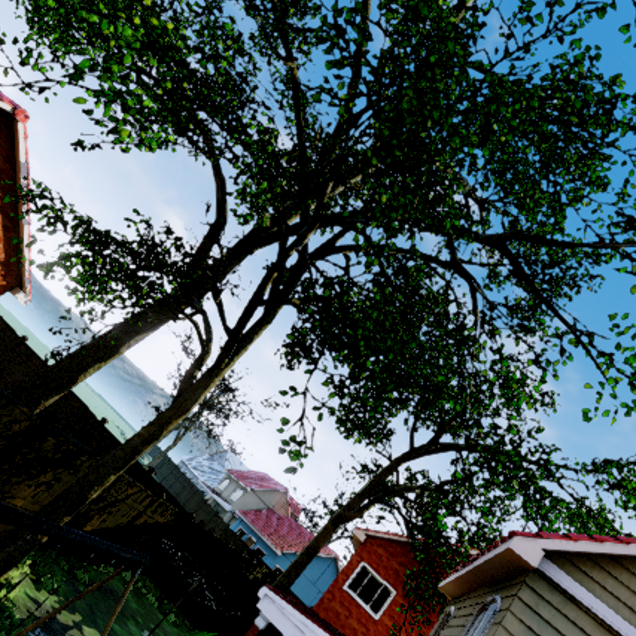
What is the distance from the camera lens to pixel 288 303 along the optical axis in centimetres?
998

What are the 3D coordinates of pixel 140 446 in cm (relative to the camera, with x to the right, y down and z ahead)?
(-341, 253, 981)

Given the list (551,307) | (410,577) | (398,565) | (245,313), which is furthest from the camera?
(398,565)

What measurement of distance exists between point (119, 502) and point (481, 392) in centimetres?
1014

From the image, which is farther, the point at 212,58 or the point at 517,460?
the point at 212,58

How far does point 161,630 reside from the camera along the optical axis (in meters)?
14.4

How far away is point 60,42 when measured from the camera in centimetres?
1659

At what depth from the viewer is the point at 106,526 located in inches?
542

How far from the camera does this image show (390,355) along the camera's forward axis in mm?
6860

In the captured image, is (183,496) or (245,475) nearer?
(183,496)

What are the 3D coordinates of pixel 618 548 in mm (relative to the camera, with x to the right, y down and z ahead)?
(4922, 3762, 7255)

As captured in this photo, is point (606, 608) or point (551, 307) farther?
point (551, 307)

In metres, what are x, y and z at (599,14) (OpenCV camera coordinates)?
(2.83, -3.03, 4.50)

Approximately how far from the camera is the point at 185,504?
161 feet

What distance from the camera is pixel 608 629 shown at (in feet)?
22.7

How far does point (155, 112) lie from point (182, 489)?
48205mm

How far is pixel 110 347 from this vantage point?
1485 centimetres

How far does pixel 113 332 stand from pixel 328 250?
7445 millimetres

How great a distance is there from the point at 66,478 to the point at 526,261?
1262 cm

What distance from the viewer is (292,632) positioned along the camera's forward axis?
7426 mm

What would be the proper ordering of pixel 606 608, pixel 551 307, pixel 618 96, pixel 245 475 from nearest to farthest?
pixel 606 608 < pixel 551 307 < pixel 618 96 < pixel 245 475

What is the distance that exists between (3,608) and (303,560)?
13.6 metres

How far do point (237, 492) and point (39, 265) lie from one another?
187 ft
